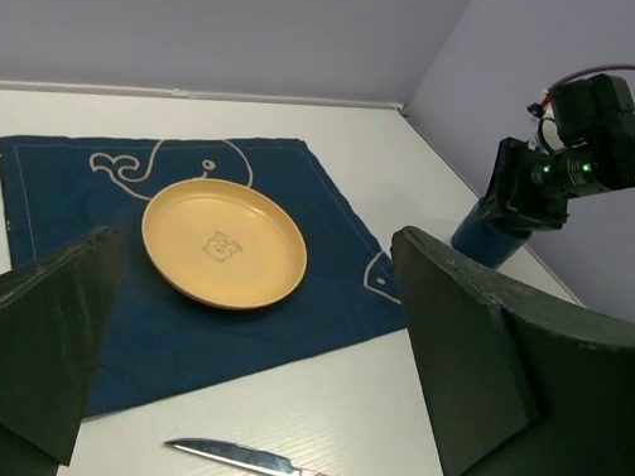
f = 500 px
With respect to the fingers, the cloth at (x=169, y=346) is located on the left.
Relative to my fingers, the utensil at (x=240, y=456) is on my left.
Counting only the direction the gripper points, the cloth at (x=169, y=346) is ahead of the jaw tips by 9 centimeters.
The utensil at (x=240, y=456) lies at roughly 42 centimeters from the camera.
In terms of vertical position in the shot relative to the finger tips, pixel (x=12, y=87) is further up.
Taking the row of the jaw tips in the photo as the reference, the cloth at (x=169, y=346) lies below it.
